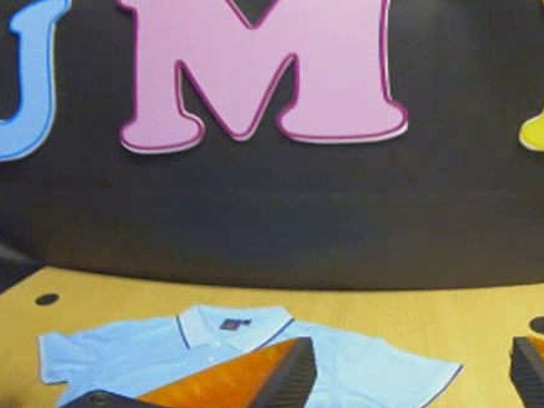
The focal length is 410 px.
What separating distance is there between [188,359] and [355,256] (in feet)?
1.02

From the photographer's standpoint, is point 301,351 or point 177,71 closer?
point 301,351

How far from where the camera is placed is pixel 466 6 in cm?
38.4

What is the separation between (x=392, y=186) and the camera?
0.53m

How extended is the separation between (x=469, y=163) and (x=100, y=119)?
1.829 feet

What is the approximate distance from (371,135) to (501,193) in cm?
21.5

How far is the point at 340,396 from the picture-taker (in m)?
0.42

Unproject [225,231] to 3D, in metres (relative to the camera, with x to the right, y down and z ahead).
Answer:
(-0.075, 0.049, 0.622)

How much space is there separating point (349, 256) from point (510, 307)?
28.9 cm

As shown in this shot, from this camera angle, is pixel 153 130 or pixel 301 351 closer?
pixel 301 351

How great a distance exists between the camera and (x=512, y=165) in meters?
0.47

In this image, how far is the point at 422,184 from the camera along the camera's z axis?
515 mm

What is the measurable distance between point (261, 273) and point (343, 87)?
0.36 m

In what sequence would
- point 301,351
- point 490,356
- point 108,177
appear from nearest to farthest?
1. point 301,351
2. point 490,356
3. point 108,177

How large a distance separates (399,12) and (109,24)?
16.31 inches

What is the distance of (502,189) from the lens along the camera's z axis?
0.49 metres

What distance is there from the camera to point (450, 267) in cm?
57.5

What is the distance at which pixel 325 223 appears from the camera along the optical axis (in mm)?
578

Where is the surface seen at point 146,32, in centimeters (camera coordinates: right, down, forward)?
(-19.5, -25.6, 48.9)

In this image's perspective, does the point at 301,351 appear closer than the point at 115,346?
Yes

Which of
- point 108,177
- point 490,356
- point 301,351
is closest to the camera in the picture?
point 301,351

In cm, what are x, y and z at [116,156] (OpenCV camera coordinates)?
(-25.4, -7.9, 59.5)

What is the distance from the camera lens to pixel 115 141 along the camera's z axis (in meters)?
0.58
